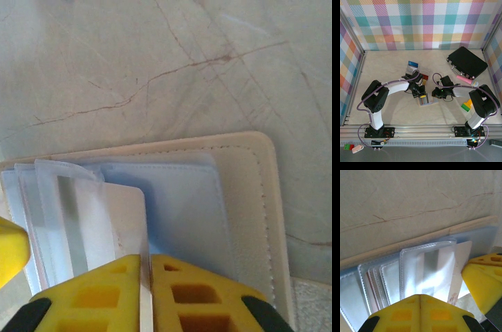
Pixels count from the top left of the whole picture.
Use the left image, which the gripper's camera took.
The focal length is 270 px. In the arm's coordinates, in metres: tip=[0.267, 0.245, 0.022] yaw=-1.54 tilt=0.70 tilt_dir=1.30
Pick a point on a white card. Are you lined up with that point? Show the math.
White card: pixel (125, 218)
Where the gripper would land if it went straight down: (166, 253)
Gap right in the picture ≈ -0.012 m
Gap up in the picture ≈ 0.014 m
Picture right, in the arm's axes = (cos(yaw), sin(yaw)) = (cos(-1.54), sin(-1.54)) = (0.031, -1.000)
Picture up, in the arm's axes = (-sin(yaw), cos(yaw)) = (1.000, 0.031)
Move = gap right × picture right + gap up × picture up = -0.012 × (0.031, -1.000) + 0.014 × (1.000, 0.031) = (0.014, 0.012) m
New position = tip + move = (0.267, 0.245) + (0.014, 0.012) = (0.281, 0.257) m
Distance to move = √(0.014² + 0.012²) = 0.018 m
Lined up (within 0.02 m)? 0.018 < 0.02, so yes
